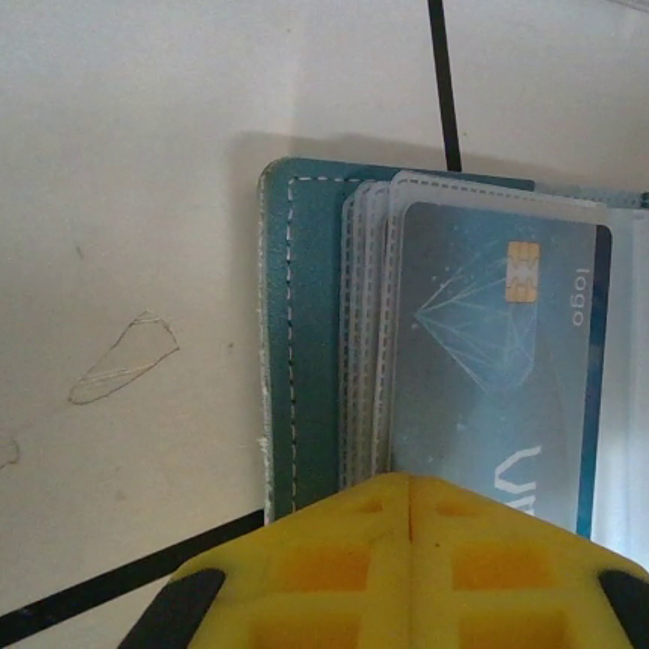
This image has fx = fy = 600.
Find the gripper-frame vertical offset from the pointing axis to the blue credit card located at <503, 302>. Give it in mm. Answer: The up/down offset of the blue credit card located at <503, 302> from the tool axis, in the gripper's own frame, is 23 millimetres up.
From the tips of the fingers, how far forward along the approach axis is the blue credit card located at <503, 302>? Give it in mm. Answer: 25 millimetres.
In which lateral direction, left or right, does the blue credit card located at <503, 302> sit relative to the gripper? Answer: For the blue credit card located at <503, 302>, it's right.
